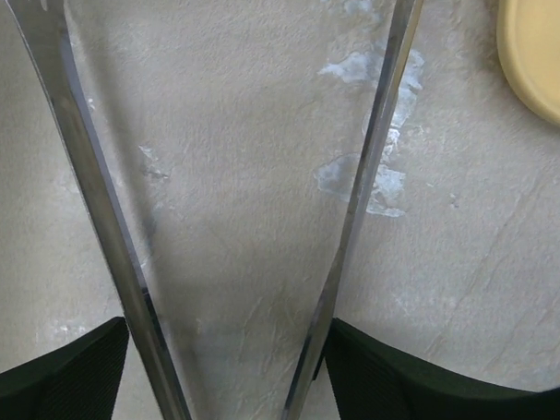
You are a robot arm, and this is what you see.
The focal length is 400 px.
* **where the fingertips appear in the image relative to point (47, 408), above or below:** above
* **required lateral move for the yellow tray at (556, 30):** right
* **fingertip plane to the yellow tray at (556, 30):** 4.9 centimetres
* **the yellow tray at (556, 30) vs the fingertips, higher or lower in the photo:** higher
